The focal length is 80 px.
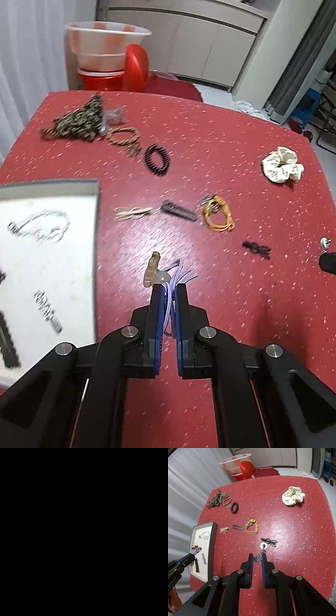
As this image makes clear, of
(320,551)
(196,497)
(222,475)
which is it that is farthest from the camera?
(222,475)

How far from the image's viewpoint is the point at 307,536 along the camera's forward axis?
0.724ft

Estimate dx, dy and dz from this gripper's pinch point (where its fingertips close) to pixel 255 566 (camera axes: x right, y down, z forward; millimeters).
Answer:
(4, 71, 121)

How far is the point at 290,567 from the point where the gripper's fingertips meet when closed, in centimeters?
15.4

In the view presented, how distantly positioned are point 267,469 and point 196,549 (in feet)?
3.539

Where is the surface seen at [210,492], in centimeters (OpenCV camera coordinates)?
(-45.9, -44.5, 71.6)

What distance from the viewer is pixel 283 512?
27.7 centimetres

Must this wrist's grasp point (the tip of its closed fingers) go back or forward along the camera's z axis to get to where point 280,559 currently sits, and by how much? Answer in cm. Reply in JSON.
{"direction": "forward", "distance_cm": 10.2}

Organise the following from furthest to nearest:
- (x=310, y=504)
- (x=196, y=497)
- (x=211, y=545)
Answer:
(x=196, y=497) > (x=211, y=545) > (x=310, y=504)

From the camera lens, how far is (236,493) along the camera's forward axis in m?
0.404

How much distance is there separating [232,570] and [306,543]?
0.284 m

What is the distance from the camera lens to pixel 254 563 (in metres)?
0.252

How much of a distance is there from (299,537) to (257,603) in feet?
0.913

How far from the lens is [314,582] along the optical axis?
0.159m

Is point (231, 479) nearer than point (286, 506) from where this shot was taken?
No

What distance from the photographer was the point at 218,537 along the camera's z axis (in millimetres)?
340

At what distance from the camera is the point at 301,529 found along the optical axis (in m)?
0.236

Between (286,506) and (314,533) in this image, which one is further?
(286,506)

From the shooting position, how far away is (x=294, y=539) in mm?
234

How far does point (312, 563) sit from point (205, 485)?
101.0 cm

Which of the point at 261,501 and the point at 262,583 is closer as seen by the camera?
the point at 262,583

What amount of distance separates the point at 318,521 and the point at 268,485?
0.285 m

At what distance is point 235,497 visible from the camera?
1.289 ft

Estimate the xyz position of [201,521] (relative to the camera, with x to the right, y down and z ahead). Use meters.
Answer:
(-0.331, -0.070, 0.440)

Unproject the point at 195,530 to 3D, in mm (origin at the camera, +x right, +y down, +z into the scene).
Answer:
(-365, -12, 421)

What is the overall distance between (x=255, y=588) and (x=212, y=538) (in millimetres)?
270

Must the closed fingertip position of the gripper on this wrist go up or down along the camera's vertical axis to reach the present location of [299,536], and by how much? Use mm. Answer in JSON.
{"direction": "up", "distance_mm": 30}
